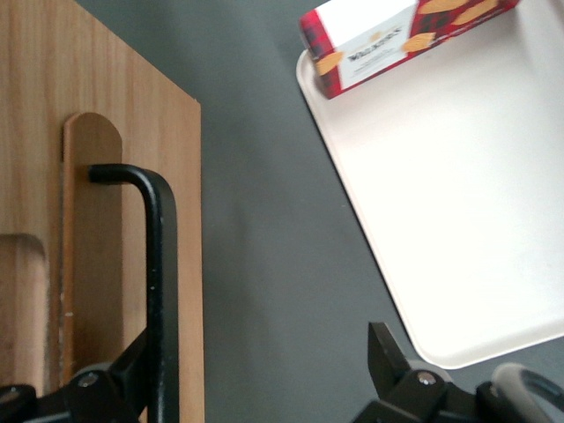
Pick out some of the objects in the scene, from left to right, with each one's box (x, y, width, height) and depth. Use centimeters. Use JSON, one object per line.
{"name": "white tray", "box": [297, 0, 267, 368], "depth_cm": 36.1}
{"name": "red plaid cookie box", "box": [300, 0, 219, 99], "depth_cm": 28.9}

